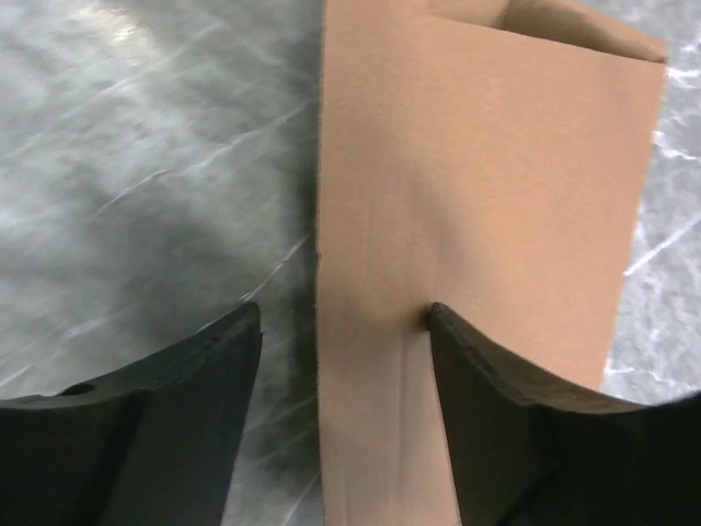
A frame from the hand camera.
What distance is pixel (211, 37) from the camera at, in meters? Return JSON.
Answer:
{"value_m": 0.123}
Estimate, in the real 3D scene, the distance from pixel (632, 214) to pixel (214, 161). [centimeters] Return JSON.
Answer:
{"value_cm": 17.2}
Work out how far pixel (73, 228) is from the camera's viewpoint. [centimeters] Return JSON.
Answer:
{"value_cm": 11.9}
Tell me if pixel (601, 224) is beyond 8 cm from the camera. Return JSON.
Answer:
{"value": true}
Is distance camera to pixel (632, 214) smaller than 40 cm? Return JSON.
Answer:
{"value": true}
